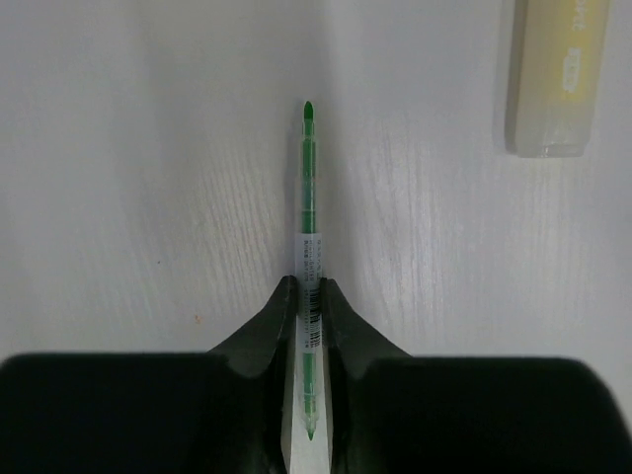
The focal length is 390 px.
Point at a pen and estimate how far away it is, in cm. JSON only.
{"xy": [308, 262], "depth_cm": 14.3}
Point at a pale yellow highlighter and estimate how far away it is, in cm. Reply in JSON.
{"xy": [565, 30], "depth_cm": 11.8}
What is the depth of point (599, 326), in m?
0.155
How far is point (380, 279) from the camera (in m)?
0.150
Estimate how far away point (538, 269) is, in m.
0.149
